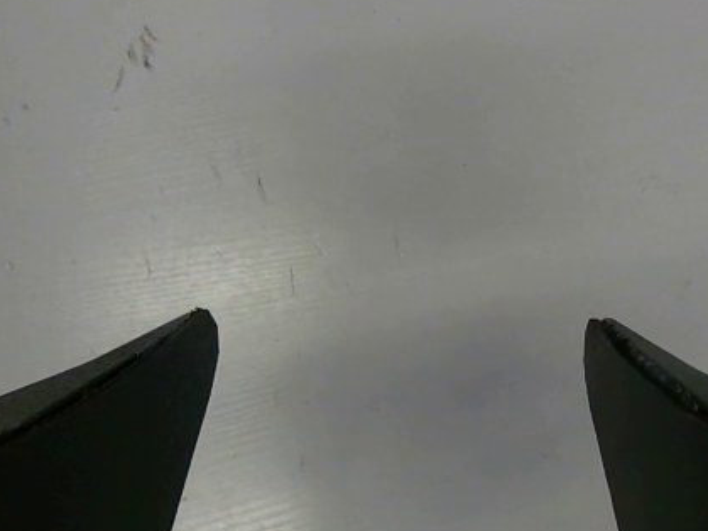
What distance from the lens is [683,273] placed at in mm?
400

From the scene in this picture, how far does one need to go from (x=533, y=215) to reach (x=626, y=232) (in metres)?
0.06

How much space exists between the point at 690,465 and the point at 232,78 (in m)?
0.36

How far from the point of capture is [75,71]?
0.39m

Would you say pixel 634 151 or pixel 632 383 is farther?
pixel 634 151

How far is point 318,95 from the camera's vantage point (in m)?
0.40

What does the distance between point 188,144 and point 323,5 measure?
0.12 metres

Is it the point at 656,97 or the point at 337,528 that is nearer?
the point at 337,528

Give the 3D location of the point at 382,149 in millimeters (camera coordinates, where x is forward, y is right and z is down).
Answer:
(398, 18, -70)

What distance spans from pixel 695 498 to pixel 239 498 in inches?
12.90

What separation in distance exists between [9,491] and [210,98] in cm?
33.9

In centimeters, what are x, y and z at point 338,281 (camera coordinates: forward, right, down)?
(39.1, -0.8, 0.9)

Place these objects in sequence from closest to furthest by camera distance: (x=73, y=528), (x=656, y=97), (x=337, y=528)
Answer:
(x=73, y=528) → (x=337, y=528) → (x=656, y=97)

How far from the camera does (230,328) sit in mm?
386

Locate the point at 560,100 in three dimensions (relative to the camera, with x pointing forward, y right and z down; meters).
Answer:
(0.405, 0.130, -0.104)

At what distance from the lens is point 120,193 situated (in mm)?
389

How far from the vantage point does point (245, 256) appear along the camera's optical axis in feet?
1.28

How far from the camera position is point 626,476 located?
0.388ft

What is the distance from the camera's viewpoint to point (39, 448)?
0.09 metres

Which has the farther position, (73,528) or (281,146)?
(281,146)

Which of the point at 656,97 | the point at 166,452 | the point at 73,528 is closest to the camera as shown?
the point at 73,528

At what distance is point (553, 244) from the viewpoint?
398mm

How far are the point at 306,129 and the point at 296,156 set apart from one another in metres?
0.02
